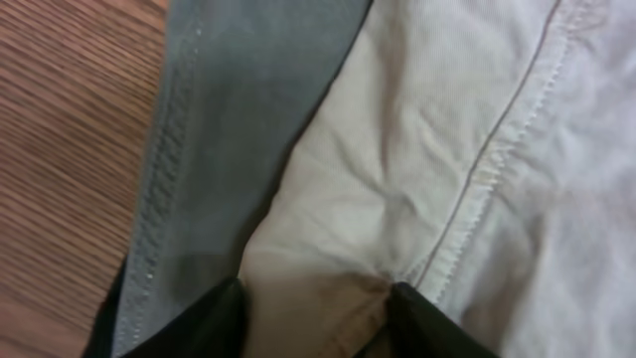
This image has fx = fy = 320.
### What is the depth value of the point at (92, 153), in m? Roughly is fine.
0.13 metres.

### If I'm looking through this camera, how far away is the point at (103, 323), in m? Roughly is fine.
0.13 metres.

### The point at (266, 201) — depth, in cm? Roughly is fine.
12 centimetres.

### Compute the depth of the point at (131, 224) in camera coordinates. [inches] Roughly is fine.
5 inches.

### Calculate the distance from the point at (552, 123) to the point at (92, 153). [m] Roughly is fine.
0.17 metres.

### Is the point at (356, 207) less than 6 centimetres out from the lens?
Nope.

